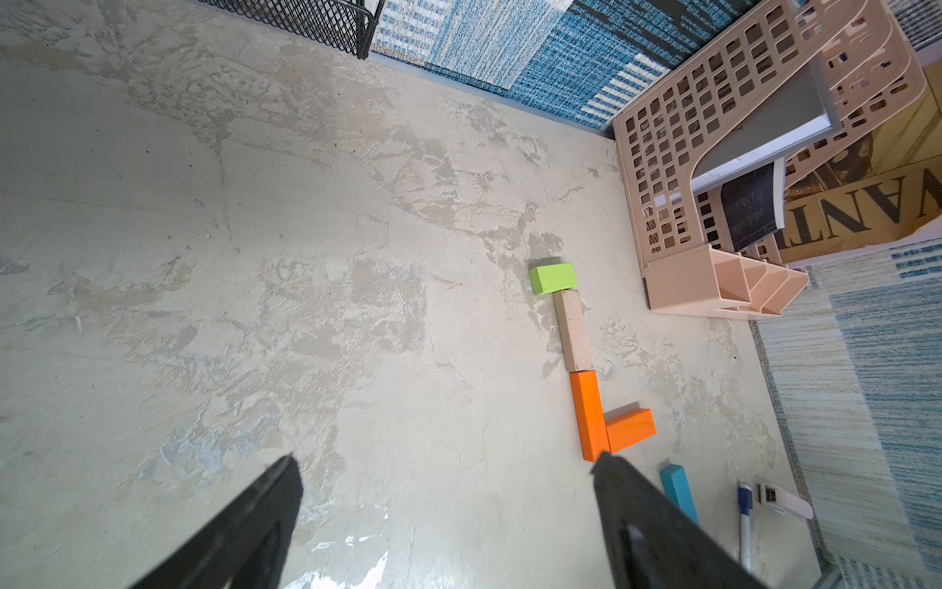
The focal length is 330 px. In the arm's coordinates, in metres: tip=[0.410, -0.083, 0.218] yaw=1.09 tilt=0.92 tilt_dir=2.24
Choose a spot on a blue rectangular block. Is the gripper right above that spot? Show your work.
Blue rectangular block: at (672, 475)
Spot straight below the gripper: (342, 435)
Gap right in the image ≈ 0.397 m
Gap up in the image ≈ -0.054 m
Image right, in the arm's axes = (cos(yaw), sin(yaw)) = (cos(1.09), sin(1.09)) = (0.462, 0.887)
Image up, in the arm's axes = (-sin(yaw), cos(yaw)) = (-0.887, 0.462)
Move = gap right × image right + gap up × image up = 0.397 × (0.462, 0.887) + (-0.054) × (-0.887, 0.462) = (0.231, 0.327) m
Target = tip + move = (0.410, -0.083) + (0.231, 0.327) = (0.641, 0.244) m
Length of the move = √(0.231² + 0.327²) = 0.400 m
Lined up (within 0.02 m)? 0.400 ≥ 0.02, so no
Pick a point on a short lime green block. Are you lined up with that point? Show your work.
Short lime green block: at (551, 279)
Spot straight below the gripper: (342, 435)
Gap right in the image ≈ 0.213 m
Gap up in the image ≈ 0.153 m
Image right, in the arm's axes = (cos(yaw), sin(yaw)) = (cos(1.09), sin(1.09)) = (0.462, 0.887)
Image up, in the arm's axes = (-sin(yaw), cos(yaw)) = (-0.887, 0.462)
Move = gap right × image right + gap up × image up = 0.213 × (0.462, 0.887) + 0.153 × (-0.887, 0.462) = (-0.037, 0.260) m
Target = tip + move = (0.410, -0.083) + (-0.037, 0.260) = (0.373, 0.177) m
Length of the move = √((-0.037)² + 0.260²) = 0.263 m
Lined up (within 0.02 m)? 0.263 ≥ 0.02, so no
